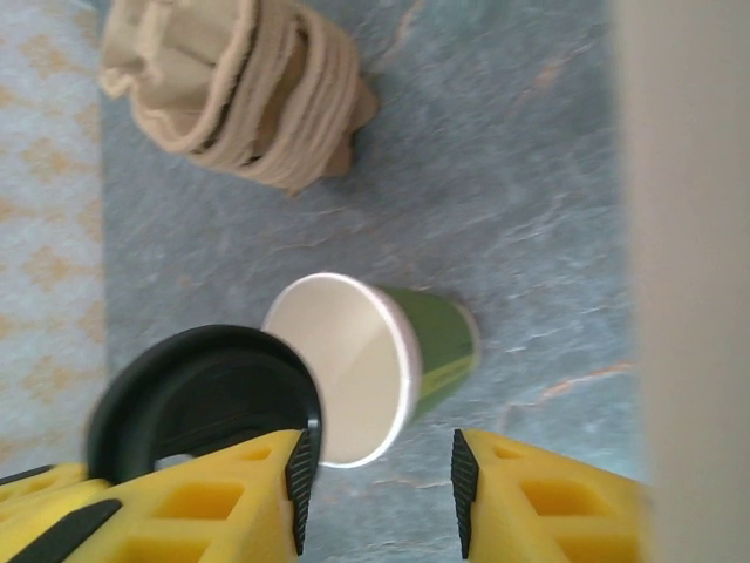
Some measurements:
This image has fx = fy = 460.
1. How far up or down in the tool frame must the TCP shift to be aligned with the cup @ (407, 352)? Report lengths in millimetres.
down: 36 mm
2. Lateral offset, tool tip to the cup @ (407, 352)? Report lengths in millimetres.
right: 11 mm
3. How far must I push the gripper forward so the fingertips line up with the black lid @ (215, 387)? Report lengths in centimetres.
5.8 cm
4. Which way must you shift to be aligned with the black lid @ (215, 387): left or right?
left
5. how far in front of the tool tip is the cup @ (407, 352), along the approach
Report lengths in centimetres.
8.6 cm
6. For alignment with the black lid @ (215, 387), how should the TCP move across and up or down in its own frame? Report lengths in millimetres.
left: 58 mm; down: 31 mm
